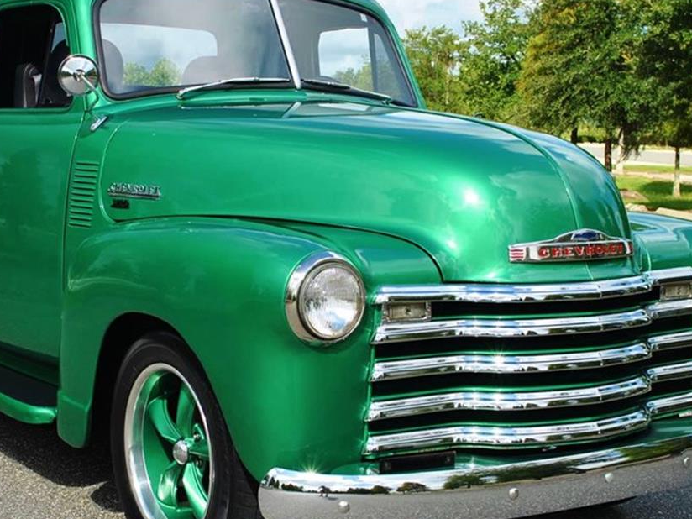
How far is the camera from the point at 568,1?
2861 cm

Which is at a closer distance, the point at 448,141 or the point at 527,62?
the point at 448,141

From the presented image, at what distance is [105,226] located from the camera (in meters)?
4.24

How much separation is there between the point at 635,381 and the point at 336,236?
106cm

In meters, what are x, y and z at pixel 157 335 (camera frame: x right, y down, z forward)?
(-0.62, 0.25, 3.67)

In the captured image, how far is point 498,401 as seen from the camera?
11.0ft

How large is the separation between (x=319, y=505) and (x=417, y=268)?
769mm

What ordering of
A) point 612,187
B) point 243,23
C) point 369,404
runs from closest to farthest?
point 369,404 → point 612,187 → point 243,23

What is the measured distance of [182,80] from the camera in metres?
4.62

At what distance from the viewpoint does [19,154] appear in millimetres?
4748

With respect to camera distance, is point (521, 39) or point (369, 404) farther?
point (521, 39)

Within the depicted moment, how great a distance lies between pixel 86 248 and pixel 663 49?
21119 millimetres

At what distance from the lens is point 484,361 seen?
334 cm

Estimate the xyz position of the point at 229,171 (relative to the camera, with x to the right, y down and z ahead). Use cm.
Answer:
(-40, -30, 391)

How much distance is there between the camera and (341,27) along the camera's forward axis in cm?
515

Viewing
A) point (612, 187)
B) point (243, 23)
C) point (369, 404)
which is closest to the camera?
point (369, 404)

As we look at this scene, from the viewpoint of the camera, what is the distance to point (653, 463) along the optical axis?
354 cm

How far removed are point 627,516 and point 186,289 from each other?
216 centimetres

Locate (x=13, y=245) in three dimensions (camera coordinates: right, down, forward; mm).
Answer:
(-1413, -59, 4742)

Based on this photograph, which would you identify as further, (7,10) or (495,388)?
(7,10)

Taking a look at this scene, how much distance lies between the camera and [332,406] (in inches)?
127

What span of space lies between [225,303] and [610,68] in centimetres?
2593

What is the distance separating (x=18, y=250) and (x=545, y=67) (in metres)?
25.5
